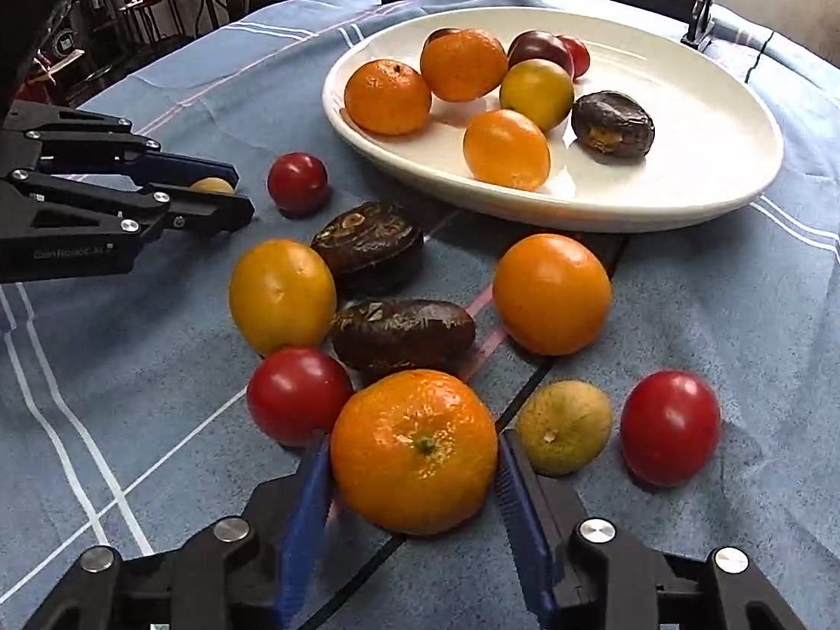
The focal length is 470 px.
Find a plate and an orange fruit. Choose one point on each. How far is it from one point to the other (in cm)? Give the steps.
Plate: pixel (717, 149), depth: about 20.5 cm
Orange fruit: pixel (415, 439), depth: about 10.3 cm
Difference in the image plane: about 20.7 cm
Depth difference = 20.5 - 10.3 = 10.2 cm
Straight-line distance = sqrt(difference in the image plane^2 + depth difference^2) = sqrt(20.7^2 + 10.2^2) = 23.1 cm
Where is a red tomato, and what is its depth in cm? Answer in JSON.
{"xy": [671, 412], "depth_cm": 10.8}
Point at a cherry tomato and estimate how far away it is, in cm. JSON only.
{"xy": [298, 180], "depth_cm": 19.4}
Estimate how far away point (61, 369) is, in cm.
15.8
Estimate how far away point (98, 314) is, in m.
0.178
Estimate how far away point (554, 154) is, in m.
0.210
